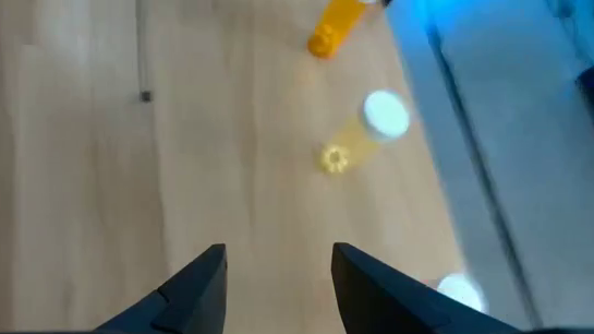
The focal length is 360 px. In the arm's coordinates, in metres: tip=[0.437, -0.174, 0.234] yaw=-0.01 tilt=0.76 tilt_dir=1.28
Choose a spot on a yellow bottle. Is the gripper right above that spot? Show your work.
Yellow bottle: at (379, 123)
Where the gripper would land: (197, 306)
Gap right in the picture ≈ 0.061 m
Gap up in the picture ≈ 0.075 m
Picture right, in the arm's axes = (cos(yaw), sin(yaw)) = (cos(-0.01), sin(-0.01)) = (1.000, -0.010)
Picture up, in the arm's axes = (-sin(yaw), cos(yaw)) = (0.010, 1.000)
Move = gap right * picture right + gap up * picture up = 0.061 * (1.000, -0.010) + 0.075 * (0.010, 1.000) = (0.062, 0.074) m
Target = tip + move = (0.437, -0.174) + (0.062, 0.074) = (0.499, -0.100) m
Length of the move = sqrt(0.062^2 + 0.074^2) = 0.097 m
Lined up (within 0.02 m)? 0.097 >= 0.02, so no
